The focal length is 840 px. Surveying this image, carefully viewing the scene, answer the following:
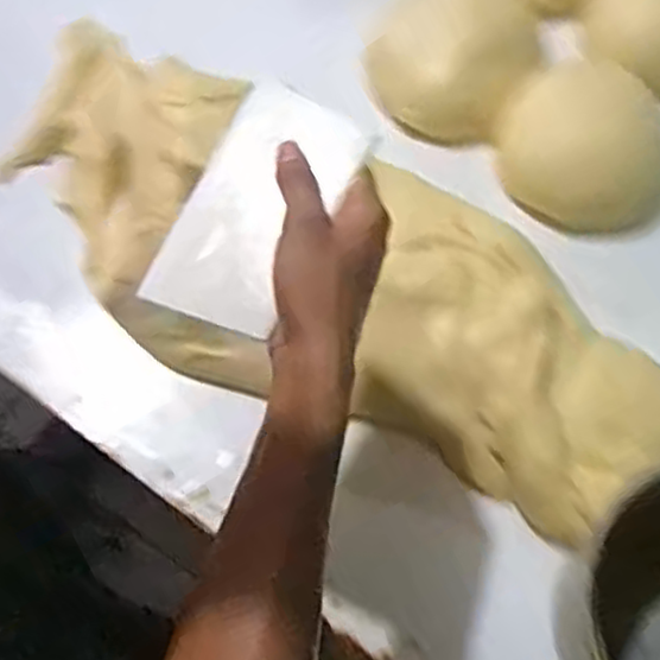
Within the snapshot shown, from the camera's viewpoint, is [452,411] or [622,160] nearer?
[452,411]

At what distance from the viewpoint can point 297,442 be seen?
1.488 feet

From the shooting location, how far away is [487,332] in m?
0.728

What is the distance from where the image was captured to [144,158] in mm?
823

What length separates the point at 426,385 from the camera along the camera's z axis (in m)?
0.722

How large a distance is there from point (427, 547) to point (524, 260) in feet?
0.870

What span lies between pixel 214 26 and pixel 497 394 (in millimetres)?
658

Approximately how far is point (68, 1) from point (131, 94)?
1.357 feet

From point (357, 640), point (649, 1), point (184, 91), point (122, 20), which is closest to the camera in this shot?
point (357, 640)

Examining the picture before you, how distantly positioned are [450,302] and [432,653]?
0.297m

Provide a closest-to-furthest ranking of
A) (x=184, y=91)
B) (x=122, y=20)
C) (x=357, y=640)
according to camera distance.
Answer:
(x=357, y=640) → (x=184, y=91) → (x=122, y=20)

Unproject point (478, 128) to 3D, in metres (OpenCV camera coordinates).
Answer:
(0.154, -0.208, 0.893)

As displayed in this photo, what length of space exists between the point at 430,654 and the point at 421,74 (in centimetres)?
58.4

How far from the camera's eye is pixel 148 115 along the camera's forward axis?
821 millimetres

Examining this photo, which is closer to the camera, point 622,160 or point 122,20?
point 622,160

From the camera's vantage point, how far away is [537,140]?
2.840 ft

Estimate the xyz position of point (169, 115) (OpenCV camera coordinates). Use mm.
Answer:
(-156, -207, 819)

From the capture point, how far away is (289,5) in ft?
3.434

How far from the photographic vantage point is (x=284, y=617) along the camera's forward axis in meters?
0.426

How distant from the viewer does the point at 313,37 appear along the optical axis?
1.049 m

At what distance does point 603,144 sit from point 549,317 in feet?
0.694

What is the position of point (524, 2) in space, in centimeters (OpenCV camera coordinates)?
(20.6, -34.8, 92.5)

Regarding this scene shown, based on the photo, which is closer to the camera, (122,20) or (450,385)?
(450,385)
